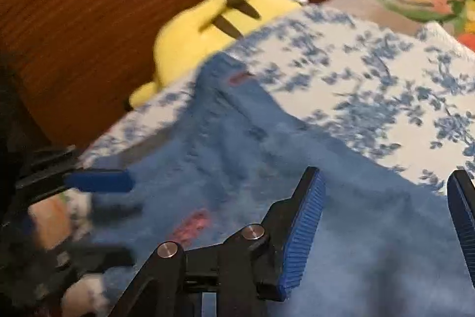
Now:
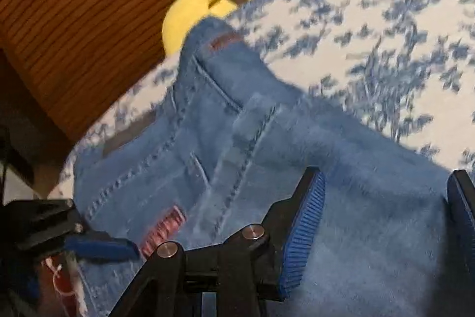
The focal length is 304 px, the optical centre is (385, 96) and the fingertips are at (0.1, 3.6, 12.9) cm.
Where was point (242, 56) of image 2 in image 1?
[257, 93]
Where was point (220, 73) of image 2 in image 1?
[240, 104]
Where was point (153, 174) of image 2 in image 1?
[178, 182]
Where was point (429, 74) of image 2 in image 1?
[398, 111]
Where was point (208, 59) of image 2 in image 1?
[228, 92]
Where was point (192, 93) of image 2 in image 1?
[214, 118]
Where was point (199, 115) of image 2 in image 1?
[223, 137]
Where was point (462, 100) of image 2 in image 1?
[423, 132]
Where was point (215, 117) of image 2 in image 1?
[236, 138]
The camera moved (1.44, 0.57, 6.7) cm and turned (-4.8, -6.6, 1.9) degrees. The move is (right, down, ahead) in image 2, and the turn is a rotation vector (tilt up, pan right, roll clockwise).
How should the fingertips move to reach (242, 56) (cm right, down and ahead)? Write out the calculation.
Match in image 1: (257, 93)
Lens distortion: large, but it has little effect on this depth
Corrected for the turn = (257, 93) rotated by (4.8, 6.6, -1.9) degrees = (296, 72)
Parallax in x = 296 - 242 = 54 px
Pixels from centre = 296 - 385 = -89 px
Depth = (focal length * move right - pixels from centre * move ahead) / parallax = (304 * 1.44 - (-89) * 6.7) / 54 = (437.76 - (-596.3)) / 54 = 1034.06 / 54 = 19.1 cm
Right of the camera ~ -9.8 cm
Down from the camera ~ -2.7 cm
Offset = (right, down, depth) - fingertips = (-9.8, -2.7, 19.1) - (0.1, 3.6, 12.9) = (-9.9, -6.3, 6.2) cm
Between the fingers? no
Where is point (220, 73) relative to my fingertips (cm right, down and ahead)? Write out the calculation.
Match in image 1: (240, 104)
Lens distortion: too large to triangulate
Depth by eye ~ 17.1 cm
Right of the camera ~ -10.4 cm
Down from the camera ~ -1.5 cm
Offset = (right, down, depth) - fingertips = (-10.4, -1.5, 17.1) - (0.1, 3.6, 12.9) = (-10.5, -5.1, 4.2) cm
Between the fingers? no
